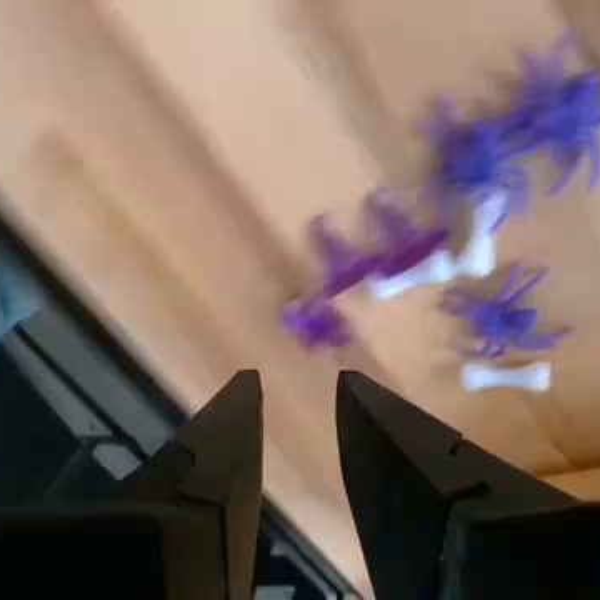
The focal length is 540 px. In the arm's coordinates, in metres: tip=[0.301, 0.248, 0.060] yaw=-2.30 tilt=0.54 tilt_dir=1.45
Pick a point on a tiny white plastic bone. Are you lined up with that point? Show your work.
Tiny white plastic bone: at (482, 375)
Where the gripper would land: (384, 250)
Error right in the image ≈ 0.035 m
Error up in the image ≈ -0.035 m
Image right, in the arm's axes = (cos(yaw), sin(yaw)) = (cos(-2.30), sin(-2.30)) = (-0.666, -0.746)
Image up, in the arm's axes = (-sin(yaw), cos(yaw)) = (0.746, -0.666)
Move = error right × image right + error up × image up = 0.035 × (-0.666, -0.746) + (-0.035) × (0.746, -0.666) = (-0.049, -0.003) m
Goal = tip + move = (0.301, 0.248) + (-0.049, -0.003) = (0.252, 0.245) m
Distance to move = √((-0.049)² + (-0.003)²) = 0.049 m
Lined up (within 0.02 m)? 0.049 ≥ 0.02, so no
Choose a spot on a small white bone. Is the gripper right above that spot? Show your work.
Small white bone: at (474, 265)
Where the gripper would land: (384, 250)
Error right in the image ≈ 0.023 m
Error up in the image ≈ 0.001 m
Image right, in the arm's axes = (cos(yaw), sin(yaw)) = (cos(-2.30), sin(-2.30)) = (-0.666, -0.746)
Image up, in the arm's axes = (-sin(yaw), cos(yaw)) = (0.746, -0.666)
Move = error right × image right + error up × image up = 0.023 × (-0.666, -0.746) + 0.001 × (0.746, -0.666) = (-0.015, -0.018) m
Goal = tip + move = (0.301, 0.248) + (-0.015, -0.018) = (0.286, 0.230) m
Distance to move = √((-0.015)² + (-0.018)²) = 0.023 m
Lined up (within 0.02 m)? 0.023 ≥ 0.02, so no
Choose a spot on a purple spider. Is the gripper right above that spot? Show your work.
Purple spider: at (500, 322)
Where the gripper would land: (384, 250)
Error right in the image ≈ 0.035 m
Error up in the image ≈ -0.016 m
Image right, in the arm's axes = (cos(yaw), sin(yaw)) = (cos(-2.30), sin(-2.30)) = (-0.666, -0.746)
Image up, in the arm's axes = (-sin(yaw), cos(yaw)) = (0.746, -0.666)
Move = error right × image right + error up × image up = 0.035 × (-0.666, -0.746) + (-0.016) × (0.746, -0.666) = (-0.035, -0.015) m
Goal = tip + move = (0.301, 0.248) + (-0.035, -0.015) = (0.266, 0.233) m
Distance to move = √((-0.035)² + (-0.015)²) = 0.038 m
Lined up (within 0.02 m)? 0.038 ≥ 0.02, so no
